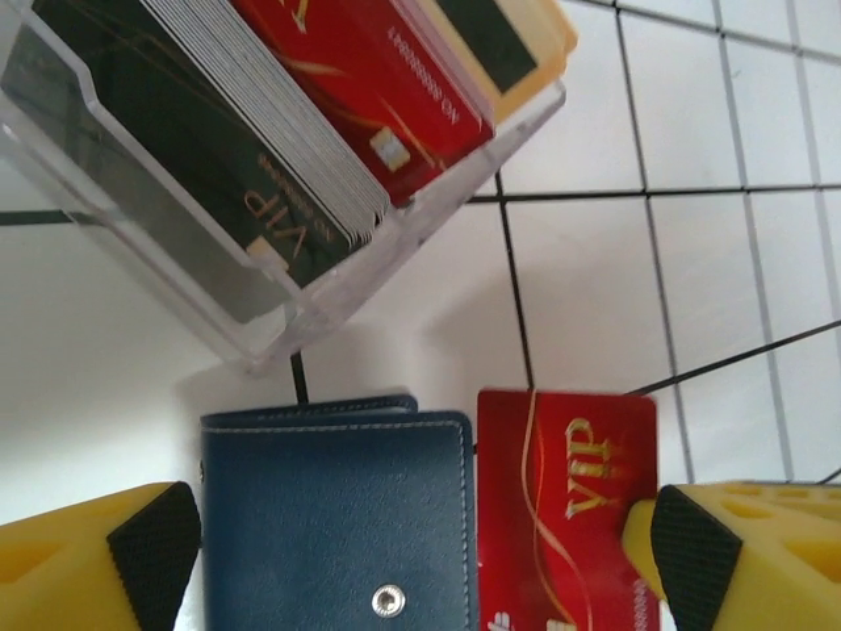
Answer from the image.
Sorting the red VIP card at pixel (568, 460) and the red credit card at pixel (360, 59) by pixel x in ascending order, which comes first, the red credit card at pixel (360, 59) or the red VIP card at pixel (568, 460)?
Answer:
The red credit card.
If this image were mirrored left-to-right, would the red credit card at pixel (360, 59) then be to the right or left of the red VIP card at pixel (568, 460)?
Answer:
Right.
